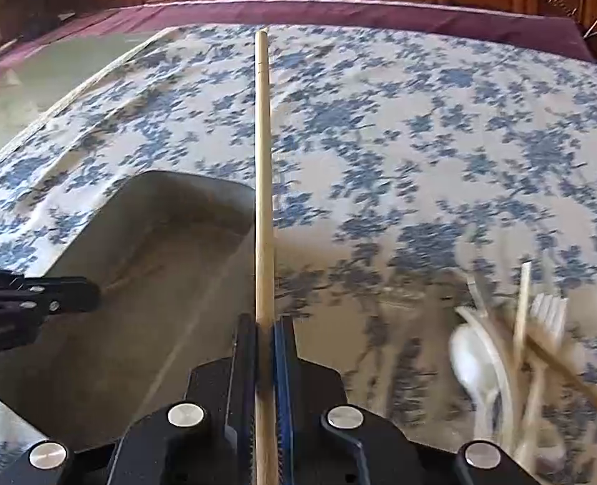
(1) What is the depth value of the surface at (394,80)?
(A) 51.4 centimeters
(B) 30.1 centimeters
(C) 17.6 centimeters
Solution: (A)
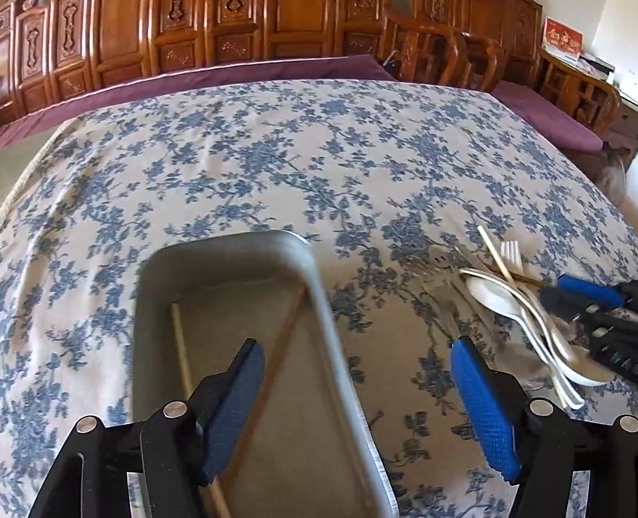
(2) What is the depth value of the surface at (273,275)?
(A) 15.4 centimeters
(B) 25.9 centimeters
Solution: (B)
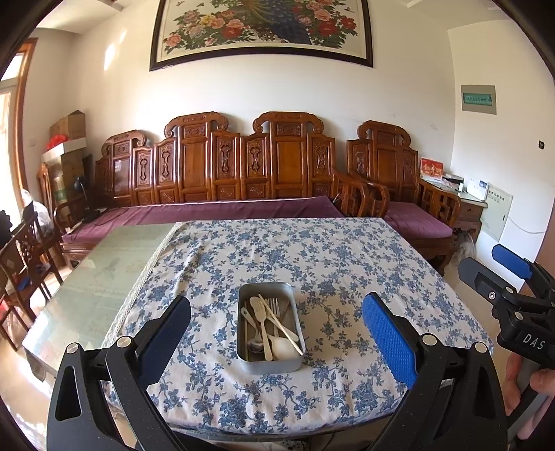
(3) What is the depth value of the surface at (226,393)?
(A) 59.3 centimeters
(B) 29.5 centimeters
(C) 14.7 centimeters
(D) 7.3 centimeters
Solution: (B)
